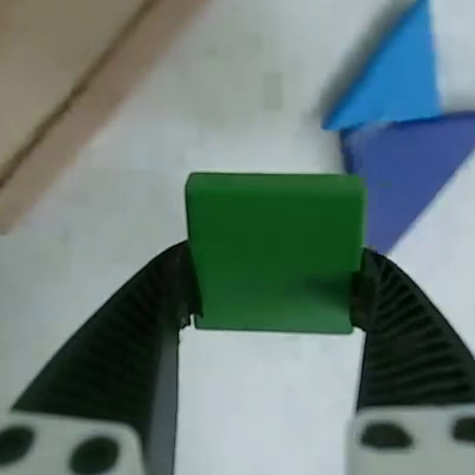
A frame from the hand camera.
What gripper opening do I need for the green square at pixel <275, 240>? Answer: 3.8 centimeters
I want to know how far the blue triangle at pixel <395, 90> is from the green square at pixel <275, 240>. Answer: 6.1 centimeters
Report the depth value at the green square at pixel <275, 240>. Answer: 11.9 centimeters
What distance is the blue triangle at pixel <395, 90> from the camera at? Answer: 15.2 centimeters
